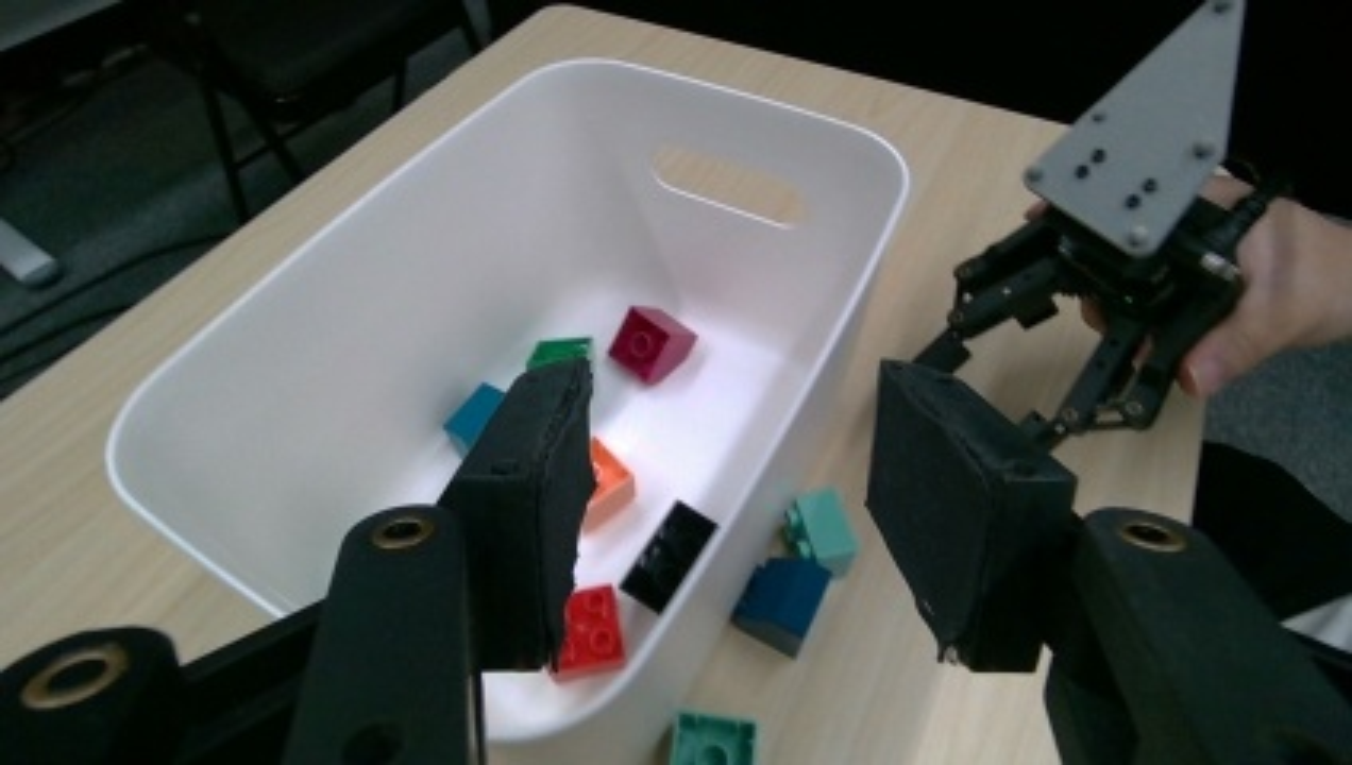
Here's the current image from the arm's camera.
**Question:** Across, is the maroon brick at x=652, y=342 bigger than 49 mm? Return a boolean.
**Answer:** False

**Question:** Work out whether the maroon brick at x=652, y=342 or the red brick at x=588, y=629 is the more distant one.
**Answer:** The maroon brick.

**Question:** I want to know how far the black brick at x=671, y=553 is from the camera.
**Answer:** 301 mm.

